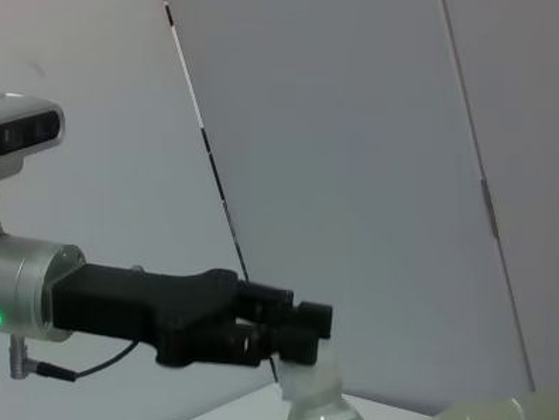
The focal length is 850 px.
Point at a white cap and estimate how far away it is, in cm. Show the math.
Position in the image: (301, 382)
Endpoints: (280, 378), (336, 365)
Span in pixels = √((336 − 280)² + (378 − 365)²) = 57 px
Real span ≈ 3.1 cm
Distance = focal length × real span ÷ span in pixels = 850 × 3.1 ÷ 57 = 46.2 cm
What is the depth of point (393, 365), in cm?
84.9
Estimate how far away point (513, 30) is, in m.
0.585
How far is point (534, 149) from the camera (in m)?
0.605
